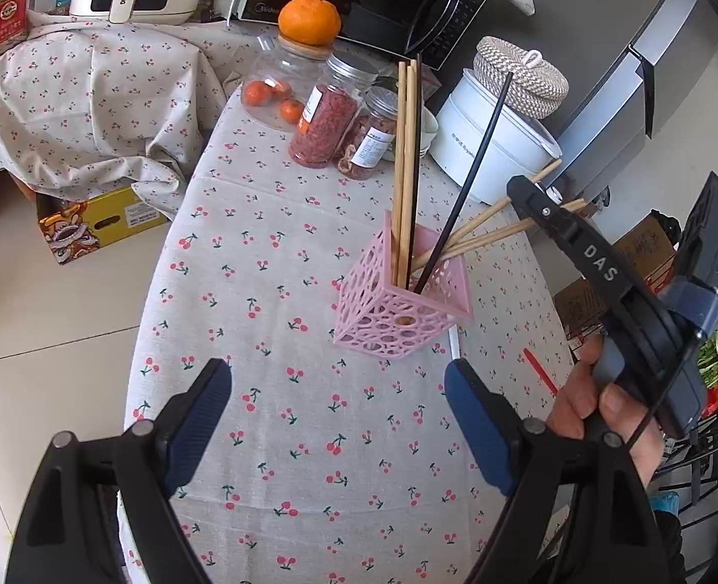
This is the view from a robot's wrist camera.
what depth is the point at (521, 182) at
0.176 m
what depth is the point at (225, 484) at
0.171 m
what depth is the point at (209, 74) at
0.362 m
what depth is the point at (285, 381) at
0.232 m
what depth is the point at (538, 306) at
0.463 m
